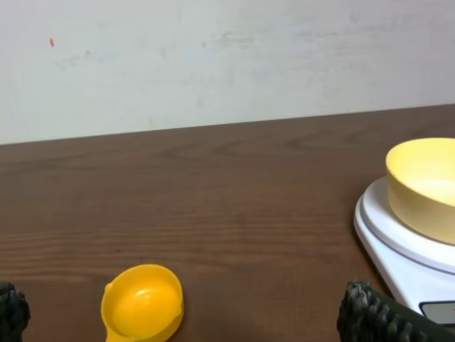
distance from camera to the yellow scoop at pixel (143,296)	29.2 centimeters
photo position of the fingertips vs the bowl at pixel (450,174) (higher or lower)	Lower
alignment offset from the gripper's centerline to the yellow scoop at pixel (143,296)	Left: 3.7 centimeters, then down: 14.2 centimeters
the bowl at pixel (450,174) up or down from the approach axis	Down
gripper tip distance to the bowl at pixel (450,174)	34.5 centimeters
